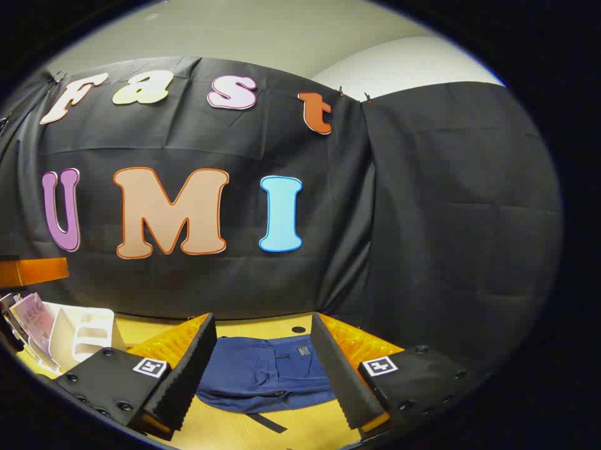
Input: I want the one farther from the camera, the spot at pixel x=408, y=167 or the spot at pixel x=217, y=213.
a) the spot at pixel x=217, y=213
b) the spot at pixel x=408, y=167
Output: b
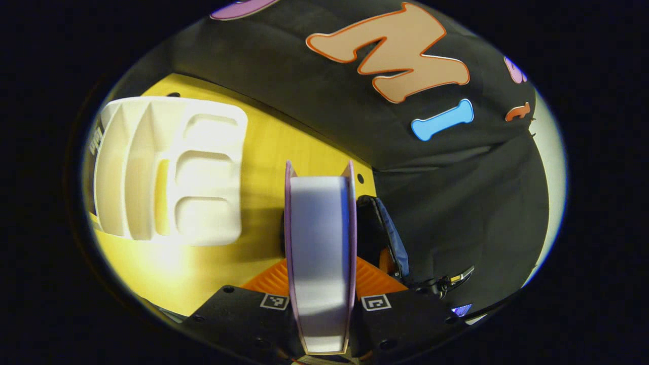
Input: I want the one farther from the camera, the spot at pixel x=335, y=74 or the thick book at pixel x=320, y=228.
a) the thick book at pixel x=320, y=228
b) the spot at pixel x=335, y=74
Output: b
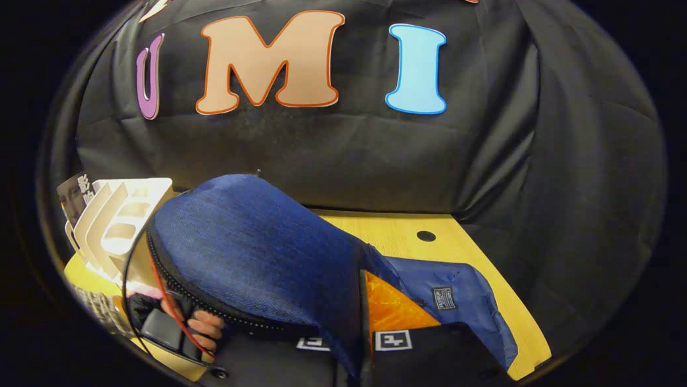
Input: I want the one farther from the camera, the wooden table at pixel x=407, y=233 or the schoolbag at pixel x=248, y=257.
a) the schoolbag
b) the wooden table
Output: b
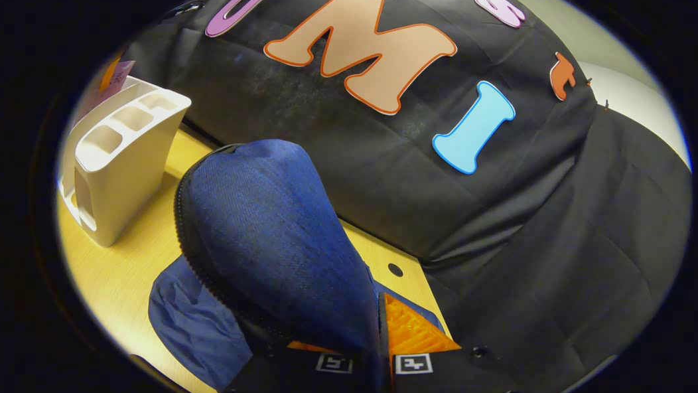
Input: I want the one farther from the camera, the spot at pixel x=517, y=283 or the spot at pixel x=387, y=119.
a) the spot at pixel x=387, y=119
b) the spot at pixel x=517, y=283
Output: b
